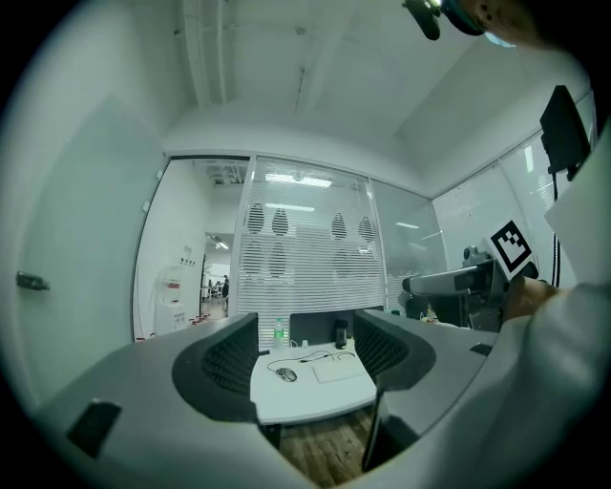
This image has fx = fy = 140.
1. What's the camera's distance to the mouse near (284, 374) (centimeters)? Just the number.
55.0
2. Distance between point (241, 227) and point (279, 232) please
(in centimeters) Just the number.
29.7
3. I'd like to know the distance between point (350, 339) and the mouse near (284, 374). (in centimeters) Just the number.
56.4
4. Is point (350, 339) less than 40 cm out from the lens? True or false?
False.
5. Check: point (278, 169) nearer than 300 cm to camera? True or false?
True.
